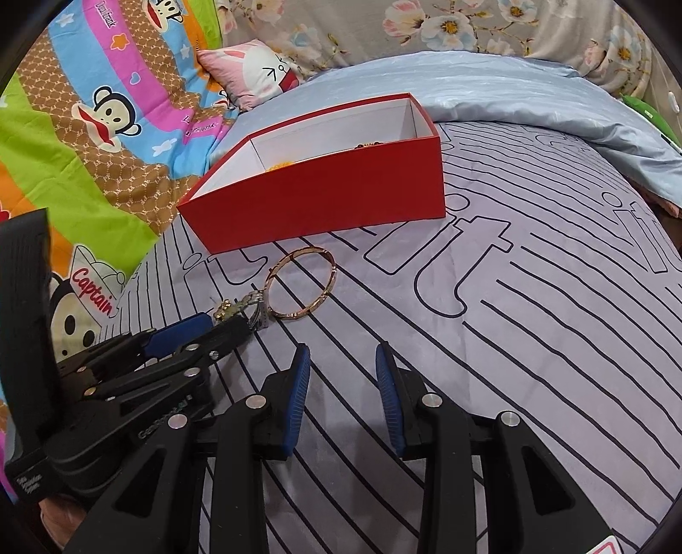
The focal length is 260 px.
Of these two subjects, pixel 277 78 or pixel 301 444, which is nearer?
pixel 301 444

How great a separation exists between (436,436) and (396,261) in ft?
0.420

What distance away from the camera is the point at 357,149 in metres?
0.153

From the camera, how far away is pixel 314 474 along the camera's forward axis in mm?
106

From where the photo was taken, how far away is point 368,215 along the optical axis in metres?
0.197

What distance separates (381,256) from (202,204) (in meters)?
0.157

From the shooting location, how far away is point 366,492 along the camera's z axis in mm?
94

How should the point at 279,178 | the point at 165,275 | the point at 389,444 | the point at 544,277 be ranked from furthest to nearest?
the point at 165,275 → the point at 279,178 → the point at 544,277 → the point at 389,444

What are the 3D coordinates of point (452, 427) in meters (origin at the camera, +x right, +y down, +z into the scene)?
(0.031, 0.040, 0.063)

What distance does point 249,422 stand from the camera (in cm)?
6.7

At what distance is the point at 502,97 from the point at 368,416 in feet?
1.509

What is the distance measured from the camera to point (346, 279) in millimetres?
178

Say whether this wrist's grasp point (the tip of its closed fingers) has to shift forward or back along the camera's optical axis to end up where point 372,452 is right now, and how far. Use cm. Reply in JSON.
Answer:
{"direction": "back", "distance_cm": 2.3}

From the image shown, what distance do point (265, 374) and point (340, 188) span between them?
0.134m

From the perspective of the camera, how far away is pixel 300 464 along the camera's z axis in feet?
0.362

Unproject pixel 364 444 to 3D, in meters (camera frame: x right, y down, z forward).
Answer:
(0.011, 0.075, 0.110)

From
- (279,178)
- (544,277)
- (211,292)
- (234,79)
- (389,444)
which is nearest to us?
(389,444)

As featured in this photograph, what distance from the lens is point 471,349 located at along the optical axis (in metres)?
0.123

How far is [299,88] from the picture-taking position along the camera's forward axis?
76.8cm

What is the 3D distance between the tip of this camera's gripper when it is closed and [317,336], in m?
0.033

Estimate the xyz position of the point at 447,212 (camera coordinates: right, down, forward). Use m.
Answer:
(0.083, -0.059, 0.192)

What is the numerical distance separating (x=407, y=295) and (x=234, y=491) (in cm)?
13.6

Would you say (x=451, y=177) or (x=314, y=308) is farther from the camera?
(x=451, y=177)

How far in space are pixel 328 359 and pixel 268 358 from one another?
0.040 metres

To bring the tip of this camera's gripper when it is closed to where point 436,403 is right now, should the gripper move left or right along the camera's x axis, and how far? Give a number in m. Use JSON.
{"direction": "right", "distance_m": 0.028}

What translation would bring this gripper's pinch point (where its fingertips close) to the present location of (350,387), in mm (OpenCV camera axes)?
(3, 16, 2)

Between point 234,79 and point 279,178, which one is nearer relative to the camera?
point 279,178
